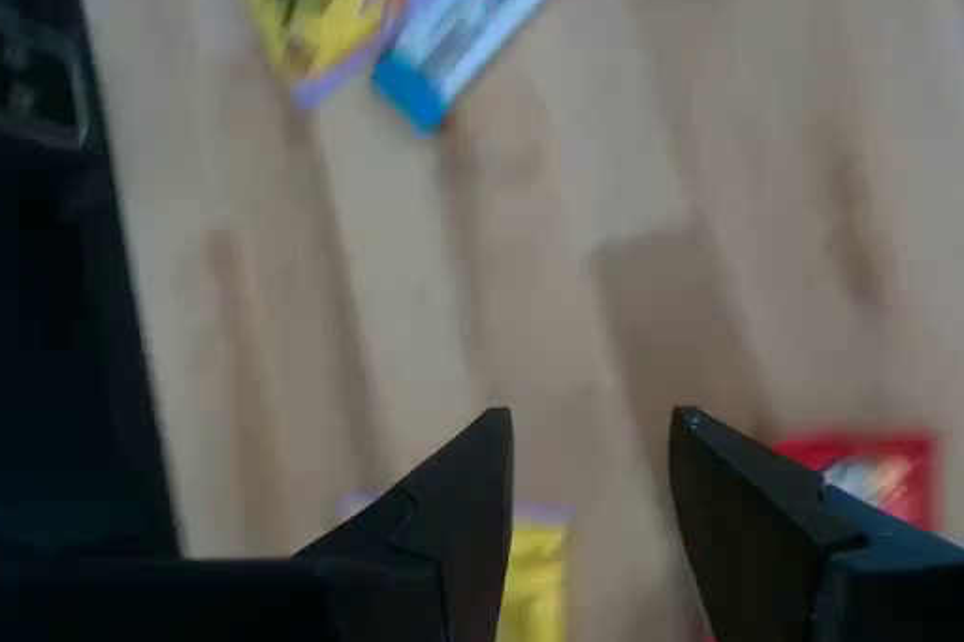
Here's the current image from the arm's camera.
Within 43 millimeters, is the end effector aimed at the red packet located at [853, 471]? Return a boolean.
=> false
Is the pointing axis of your fingers within 44 millimeters of the yellow packet located at [531, 567]? Return a boolean.
=> false
Compute the depth of the yellow packet located at [531, 567] in camera coordinates.
=> 196 millimeters
So how far away from us is the red packet located at [853, 471] in this picture?
=> 178 millimeters
